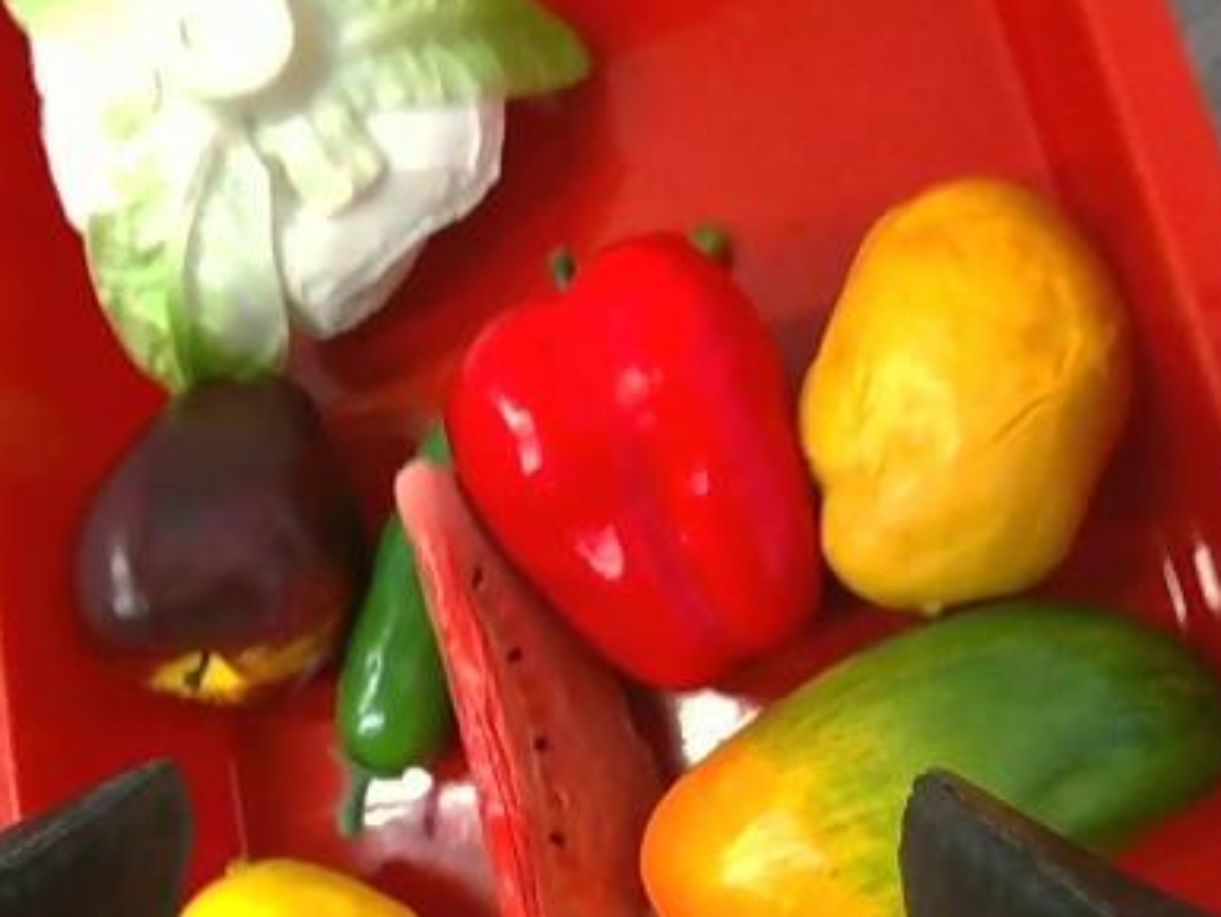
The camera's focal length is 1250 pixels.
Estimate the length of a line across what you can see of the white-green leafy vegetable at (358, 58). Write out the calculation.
Real size ≈ 13.1 cm
Endpoints: (48, 152), (540, 4)
Apparent size = √((540 - 48)² + (152 - 4)²) = 514 px
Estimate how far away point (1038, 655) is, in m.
0.24
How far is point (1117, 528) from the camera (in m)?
0.28
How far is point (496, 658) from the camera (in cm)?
26.9
